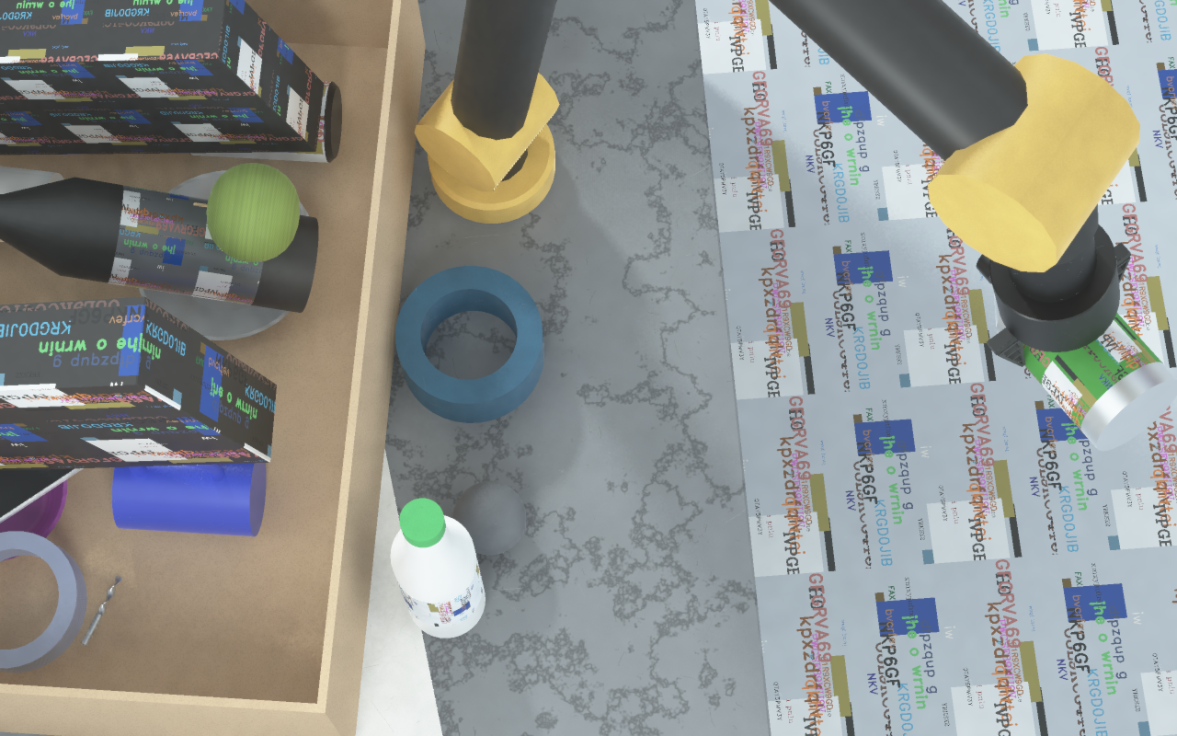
1. the depth at the surface at (240, 674)?
Roughly 162 cm
2. Report the point-to-point distance between the bottle at (437, 570) and the mug at (190, 498).
Roughly 23 cm
3. How far away does the bottle at (437, 570) sit from the point where this was shot?
Roughly 148 cm
4. Give me the depth of the mug at (190, 498).
Roughly 160 cm
